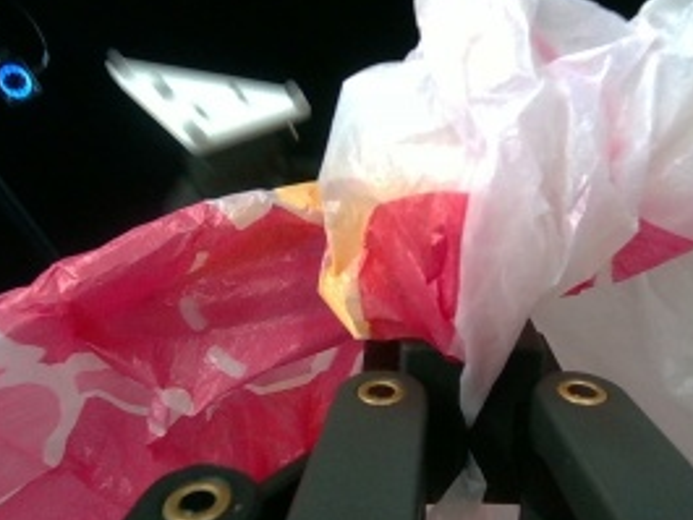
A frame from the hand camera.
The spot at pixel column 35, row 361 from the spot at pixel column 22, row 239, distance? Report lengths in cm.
135.5 centimetres
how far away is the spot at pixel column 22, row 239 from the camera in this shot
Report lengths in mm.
1343 millimetres
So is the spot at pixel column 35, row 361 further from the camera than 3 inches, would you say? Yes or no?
yes
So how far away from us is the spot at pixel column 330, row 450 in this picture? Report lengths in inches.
2.5 inches
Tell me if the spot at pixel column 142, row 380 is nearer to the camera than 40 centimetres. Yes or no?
yes
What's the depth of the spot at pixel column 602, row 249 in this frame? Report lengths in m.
0.084 metres
